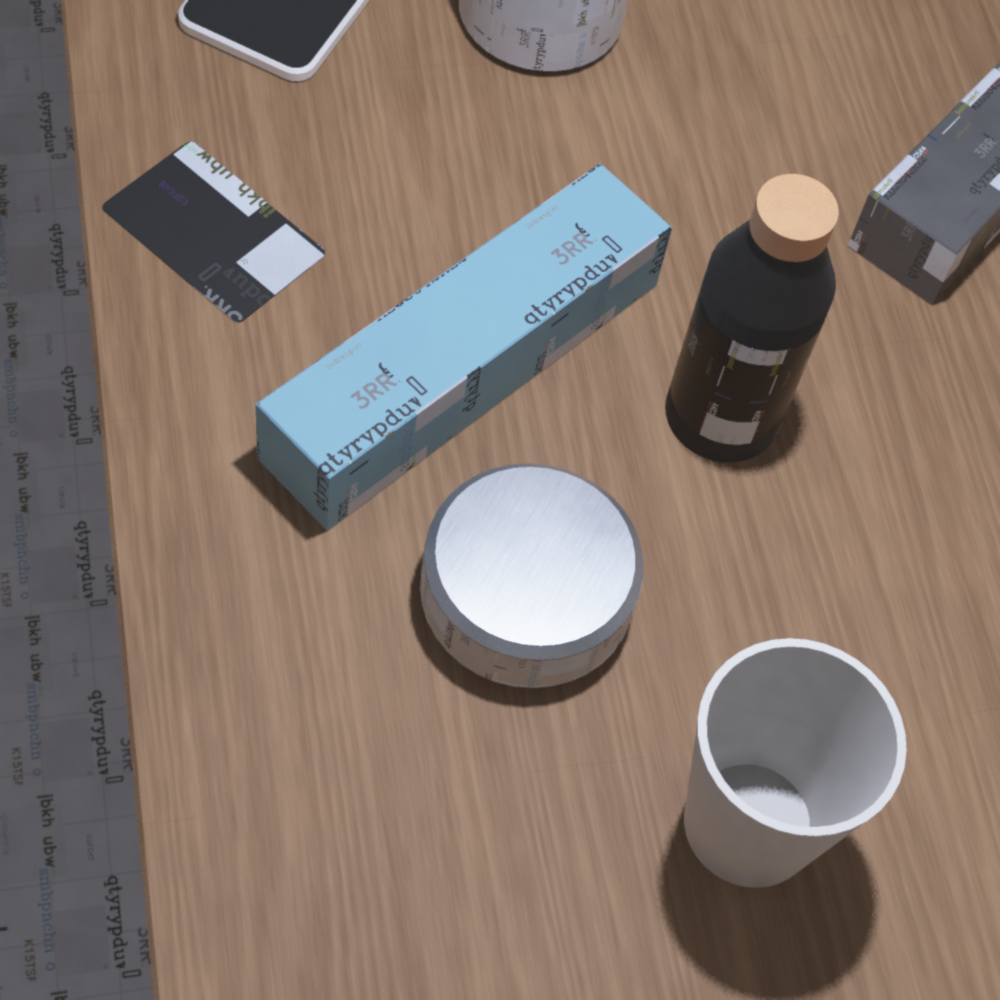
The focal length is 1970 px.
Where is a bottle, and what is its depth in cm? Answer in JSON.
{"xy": [755, 323], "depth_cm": 73.8}
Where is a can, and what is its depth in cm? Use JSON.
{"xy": [530, 575], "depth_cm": 75.1}
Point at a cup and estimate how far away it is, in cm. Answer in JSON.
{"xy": [788, 759], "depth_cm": 74.4}
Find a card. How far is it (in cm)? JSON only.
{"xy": [214, 231], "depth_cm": 85.7}
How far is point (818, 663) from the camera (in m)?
0.69
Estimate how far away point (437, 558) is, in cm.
75.0
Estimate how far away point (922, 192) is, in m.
0.85
